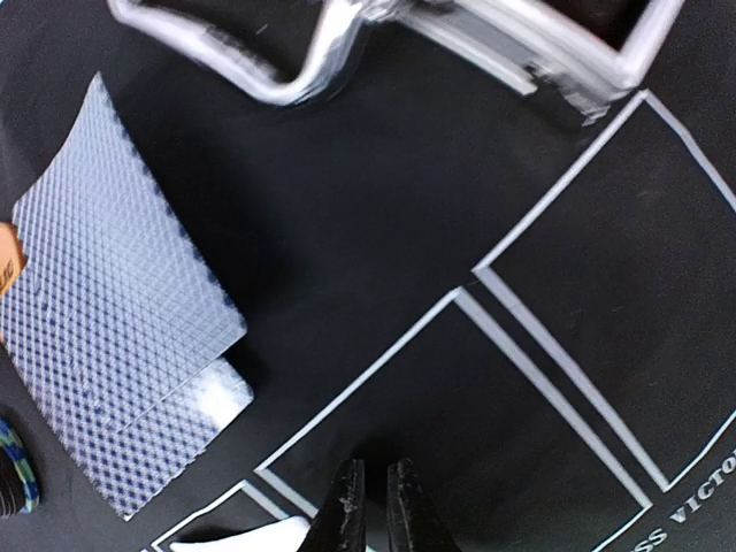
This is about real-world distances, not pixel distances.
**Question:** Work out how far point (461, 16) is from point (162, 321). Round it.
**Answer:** Estimated: 10 cm.

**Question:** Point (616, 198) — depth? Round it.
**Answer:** The depth is 8 cm.

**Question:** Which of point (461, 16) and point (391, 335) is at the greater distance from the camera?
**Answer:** Point (391, 335), it's more distant.

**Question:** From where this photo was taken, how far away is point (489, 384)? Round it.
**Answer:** Close to 9 cm.

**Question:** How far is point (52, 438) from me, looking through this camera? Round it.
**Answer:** About 11 cm.

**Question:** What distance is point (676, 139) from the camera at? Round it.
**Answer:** I'd say 8 cm.

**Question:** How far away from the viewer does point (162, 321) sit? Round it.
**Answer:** Its depth is about 8 cm.

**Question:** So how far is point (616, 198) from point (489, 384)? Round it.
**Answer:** Straight line: 6 cm.

